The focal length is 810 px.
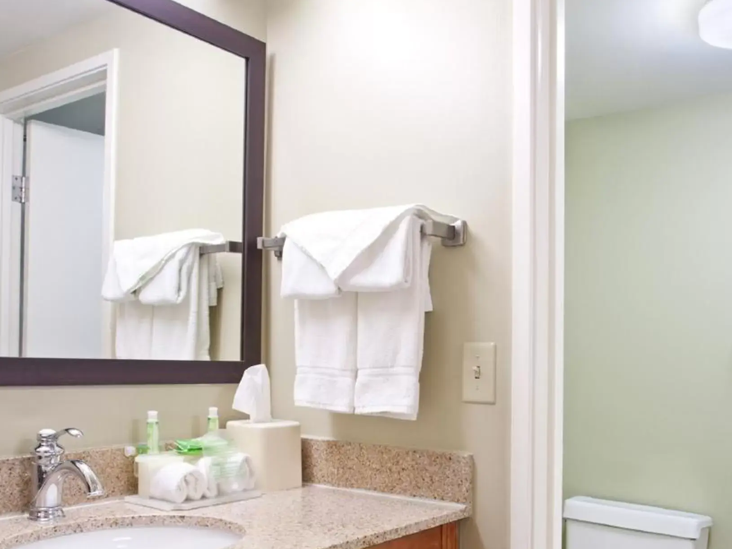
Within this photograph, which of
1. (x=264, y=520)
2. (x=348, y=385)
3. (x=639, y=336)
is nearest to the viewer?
(x=264, y=520)

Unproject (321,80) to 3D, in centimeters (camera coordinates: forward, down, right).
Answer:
(190, -44, -10)

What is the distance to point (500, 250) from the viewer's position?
1.57 metres

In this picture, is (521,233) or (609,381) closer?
(521,233)

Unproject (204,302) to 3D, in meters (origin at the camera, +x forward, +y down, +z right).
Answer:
(1.81, 0.06, -0.36)

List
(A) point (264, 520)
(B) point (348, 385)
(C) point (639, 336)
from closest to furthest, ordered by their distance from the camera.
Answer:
(A) point (264, 520)
(B) point (348, 385)
(C) point (639, 336)

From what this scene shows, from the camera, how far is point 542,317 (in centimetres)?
153

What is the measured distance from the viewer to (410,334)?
157cm

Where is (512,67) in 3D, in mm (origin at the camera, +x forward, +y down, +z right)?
(1593, -395, 279)

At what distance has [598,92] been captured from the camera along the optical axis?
293 centimetres

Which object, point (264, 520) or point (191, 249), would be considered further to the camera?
point (191, 249)

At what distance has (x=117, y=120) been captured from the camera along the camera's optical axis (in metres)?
1.67

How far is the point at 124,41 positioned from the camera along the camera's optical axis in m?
1.68

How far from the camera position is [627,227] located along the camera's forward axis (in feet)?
10.1

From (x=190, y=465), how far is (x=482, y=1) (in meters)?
1.07

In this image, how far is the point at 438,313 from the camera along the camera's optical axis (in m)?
1.65

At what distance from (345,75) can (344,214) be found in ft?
1.27

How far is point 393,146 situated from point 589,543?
182 centimetres

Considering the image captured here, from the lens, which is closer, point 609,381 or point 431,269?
point 431,269

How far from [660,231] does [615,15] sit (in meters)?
0.98

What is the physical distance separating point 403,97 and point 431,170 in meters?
0.18

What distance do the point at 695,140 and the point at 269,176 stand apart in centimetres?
173

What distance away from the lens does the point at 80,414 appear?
5.06 ft
